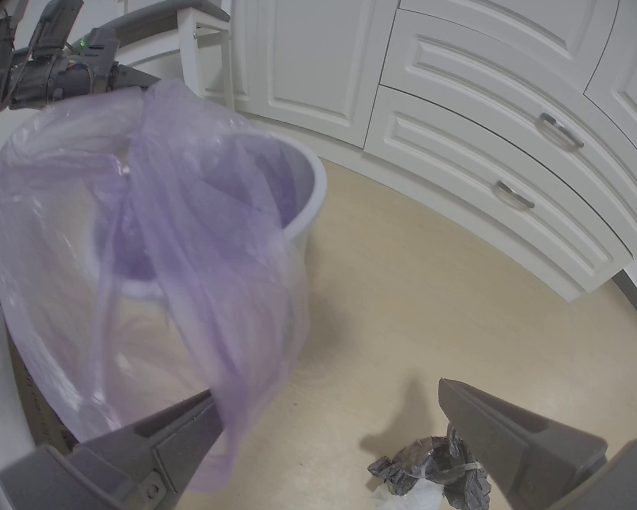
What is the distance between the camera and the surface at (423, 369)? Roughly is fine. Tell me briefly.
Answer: Roughly 12 inches from the viewpoint.
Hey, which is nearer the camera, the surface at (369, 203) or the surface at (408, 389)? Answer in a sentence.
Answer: The surface at (408, 389) is closer to the camera.
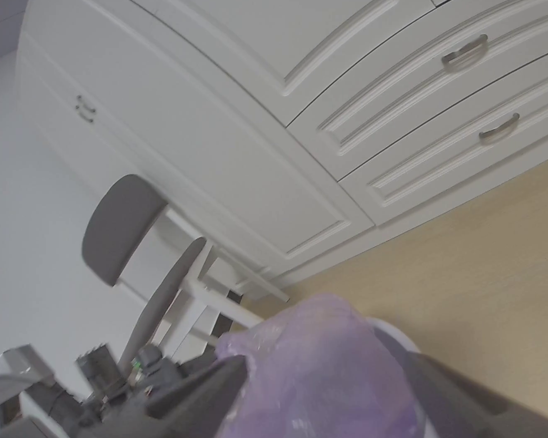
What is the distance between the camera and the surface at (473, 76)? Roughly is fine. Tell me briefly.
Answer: Roughly 11 inches from the viewpoint.
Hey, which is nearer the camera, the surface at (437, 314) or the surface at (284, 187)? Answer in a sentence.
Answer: The surface at (437, 314) is closer to the camera.
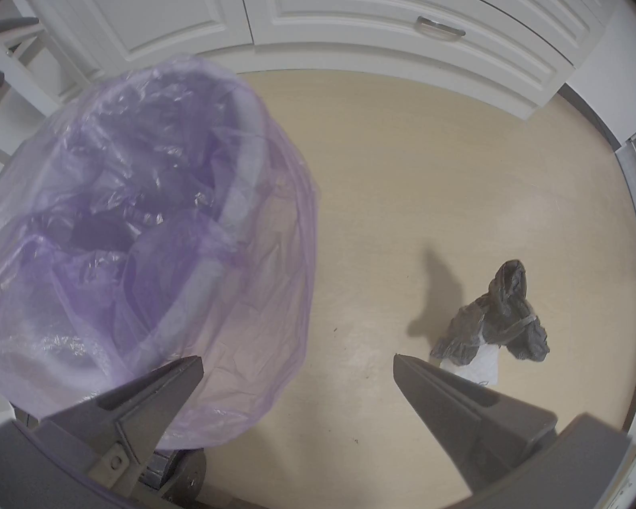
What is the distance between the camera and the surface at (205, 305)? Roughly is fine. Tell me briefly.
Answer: Roughly 3 inches from the viewpoint.
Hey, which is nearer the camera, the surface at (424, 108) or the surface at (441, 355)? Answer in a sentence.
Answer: The surface at (441, 355) is closer to the camera.
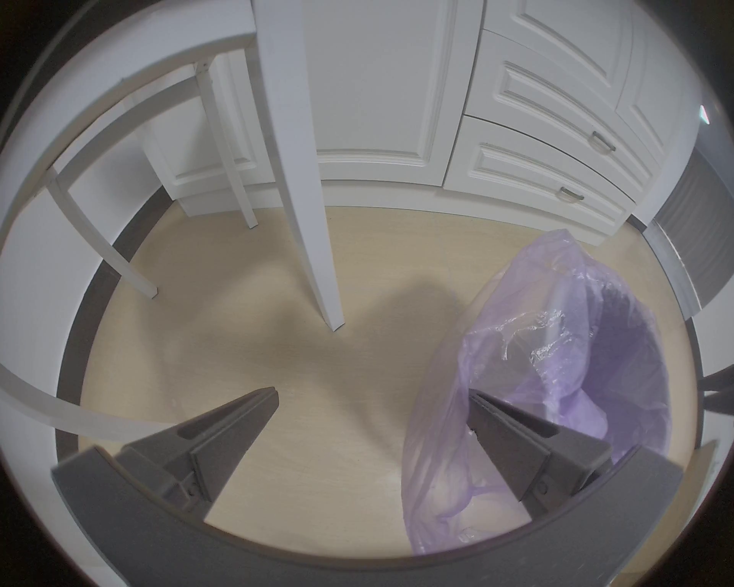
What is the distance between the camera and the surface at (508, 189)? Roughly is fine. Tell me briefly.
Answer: Roughly 16 inches from the viewpoint.
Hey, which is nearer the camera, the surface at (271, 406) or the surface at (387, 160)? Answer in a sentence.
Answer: The surface at (271, 406) is closer to the camera.
